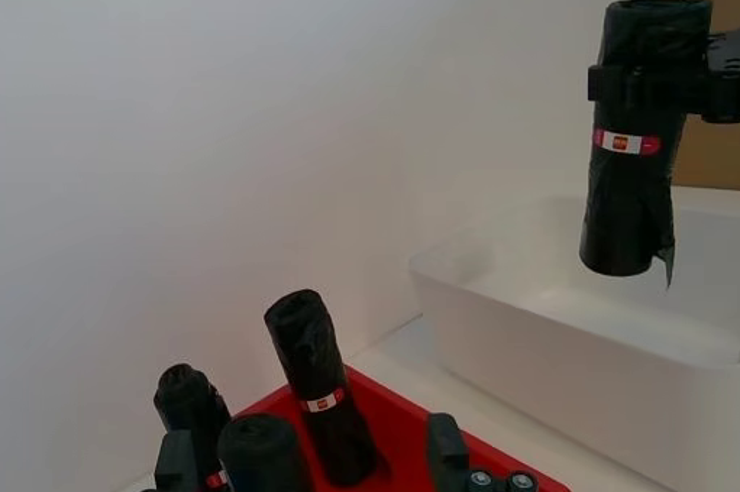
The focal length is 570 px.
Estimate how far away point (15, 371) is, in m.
0.47
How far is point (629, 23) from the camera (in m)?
0.29
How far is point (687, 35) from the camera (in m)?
0.28
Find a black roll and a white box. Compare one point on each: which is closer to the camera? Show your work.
Black roll: at (299, 320), depth ~ 39.3 cm
White box: at (629, 363), depth ~ 34.3 cm
Depths: 34.3 < 39.3
Answer: white box
